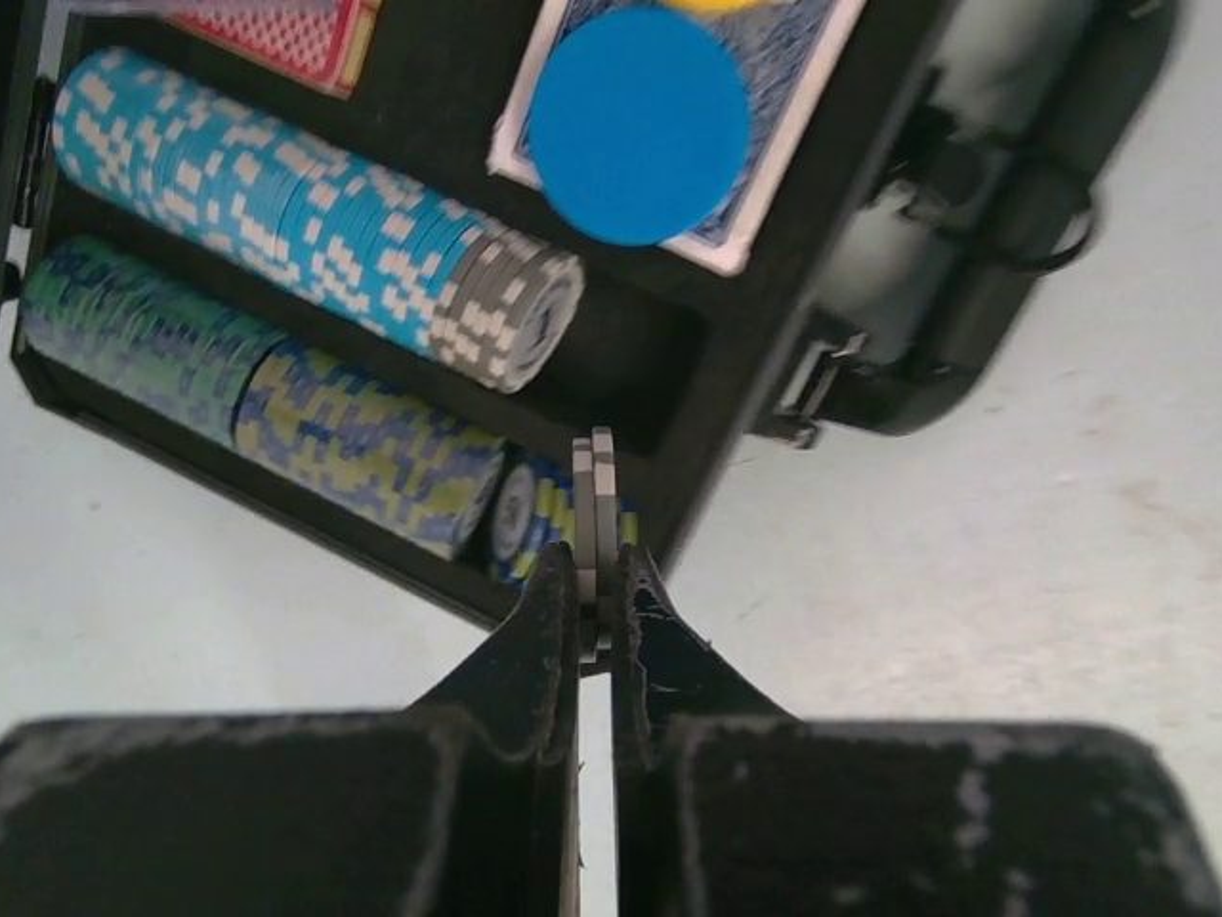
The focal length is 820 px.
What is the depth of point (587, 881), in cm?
7.5
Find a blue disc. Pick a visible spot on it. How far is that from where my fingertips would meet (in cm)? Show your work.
Where the fingertips would meet: at (600, 559), depth ≈ 14.9 cm
Blue disc: at (642, 106), depth ≈ 18.2 cm
Ahead = object depth − fingertip depth = 18.2 − 14.9 = 3.3 cm
Right of the fingertips ≈ 0.9 cm
Down from the fingertips ≈ -9.7 cm
Straight-line distance = √(ahead² + right² + down²) = √(3.3² + 0.9² + (-9.7)²) = 10.3 cm
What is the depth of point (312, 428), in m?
0.22
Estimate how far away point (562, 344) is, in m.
0.23
